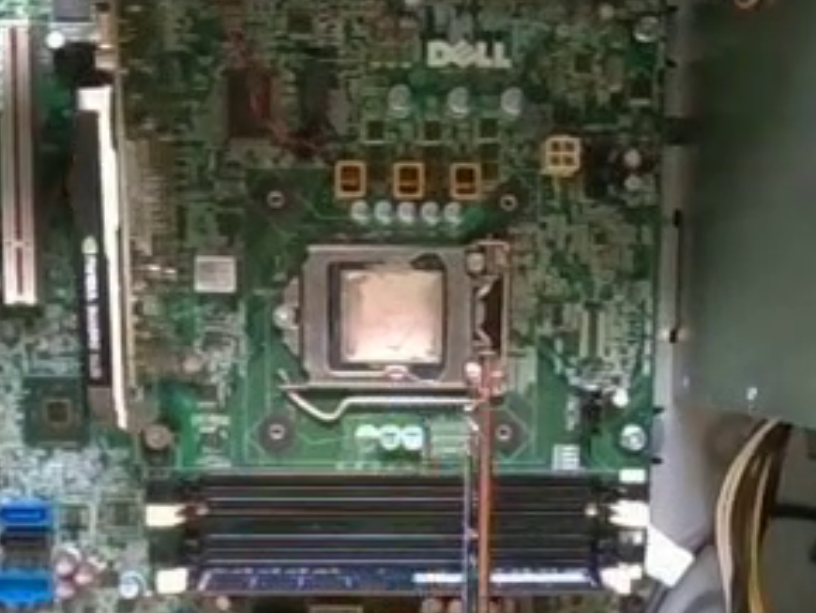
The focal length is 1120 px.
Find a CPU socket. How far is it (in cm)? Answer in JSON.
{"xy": [378, 316], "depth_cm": 35.9}
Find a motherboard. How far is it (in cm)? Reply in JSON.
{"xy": [234, 203], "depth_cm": 35.8}
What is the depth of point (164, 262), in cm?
32.8
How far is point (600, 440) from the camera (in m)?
0.37
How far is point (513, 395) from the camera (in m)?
0.37
